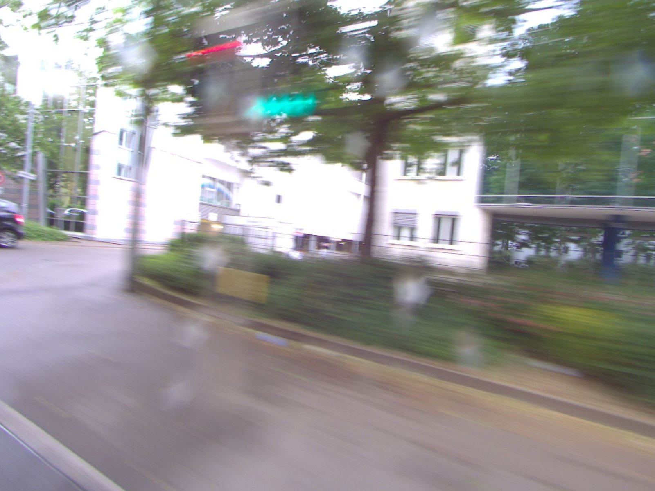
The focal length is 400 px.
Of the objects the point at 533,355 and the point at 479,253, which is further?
the point at 479,253

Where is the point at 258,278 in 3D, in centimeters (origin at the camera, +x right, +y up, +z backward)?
(-123, -56, -724)

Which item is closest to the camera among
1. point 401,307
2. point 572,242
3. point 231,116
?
point 231,116

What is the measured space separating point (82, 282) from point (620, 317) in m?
9.17

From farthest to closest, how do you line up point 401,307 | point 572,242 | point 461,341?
point 572,242, point 401,307, point 461,341

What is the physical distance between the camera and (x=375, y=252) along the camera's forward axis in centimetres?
673

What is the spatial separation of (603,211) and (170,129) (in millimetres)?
15797

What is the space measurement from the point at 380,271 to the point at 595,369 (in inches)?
120

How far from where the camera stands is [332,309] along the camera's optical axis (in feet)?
18.7

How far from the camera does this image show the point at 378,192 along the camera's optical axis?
680cm

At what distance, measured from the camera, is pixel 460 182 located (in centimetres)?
1957

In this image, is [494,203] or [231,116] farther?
[494,203]

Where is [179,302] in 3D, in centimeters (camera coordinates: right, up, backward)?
(-256, -96, -703)

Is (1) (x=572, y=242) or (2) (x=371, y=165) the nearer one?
(2) (x=371, y=165)

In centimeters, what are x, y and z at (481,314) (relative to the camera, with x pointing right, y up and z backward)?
(207, -89, -538)

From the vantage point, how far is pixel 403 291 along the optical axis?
574 cm

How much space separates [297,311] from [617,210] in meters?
14.1

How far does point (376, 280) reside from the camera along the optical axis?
20.4 ft

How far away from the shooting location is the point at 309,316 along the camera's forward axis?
19.2 feet

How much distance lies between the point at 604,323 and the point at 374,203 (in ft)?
11.9

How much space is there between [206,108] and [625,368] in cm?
446

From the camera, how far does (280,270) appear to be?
737 cm

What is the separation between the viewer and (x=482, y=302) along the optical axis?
528 cm
